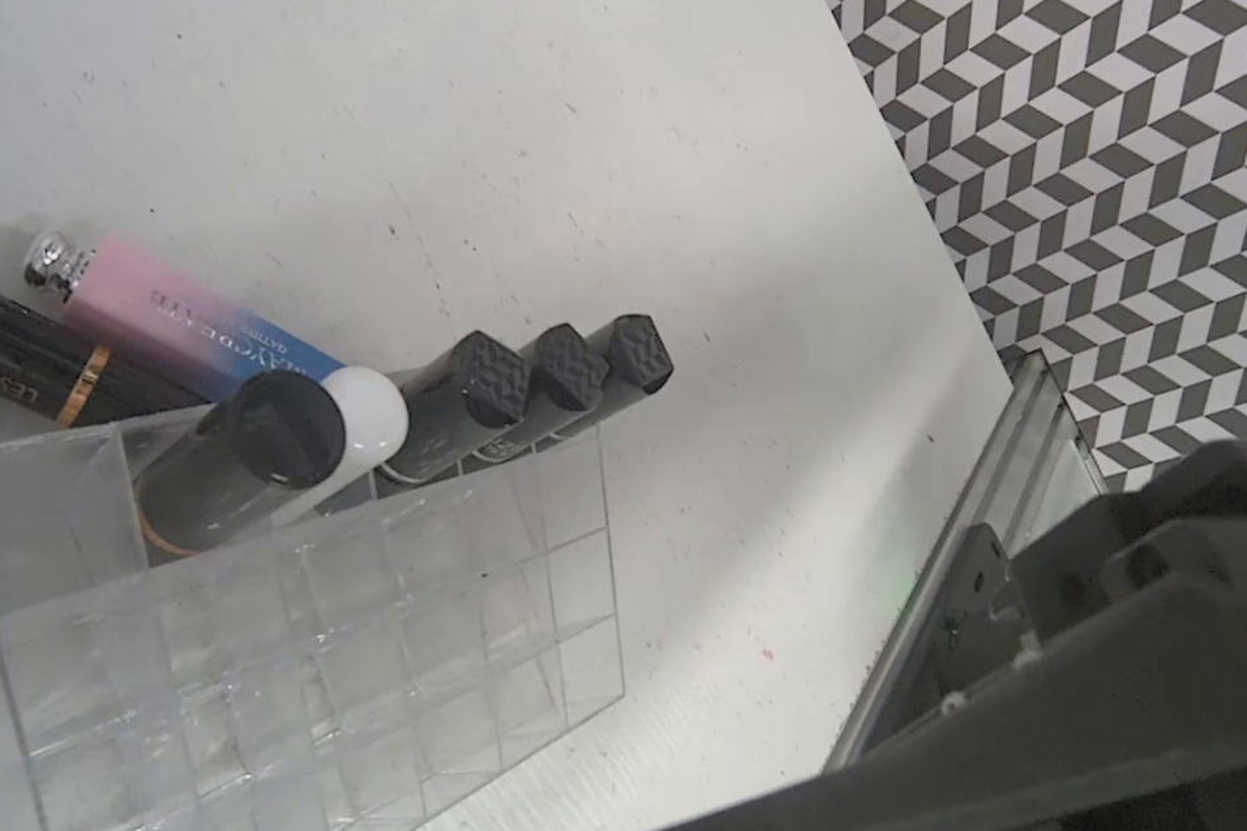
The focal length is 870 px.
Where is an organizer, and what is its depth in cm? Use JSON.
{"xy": [268, 699], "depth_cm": 24.0}
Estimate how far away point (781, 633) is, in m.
0.400
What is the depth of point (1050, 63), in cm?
57.8
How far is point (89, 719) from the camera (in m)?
0.211
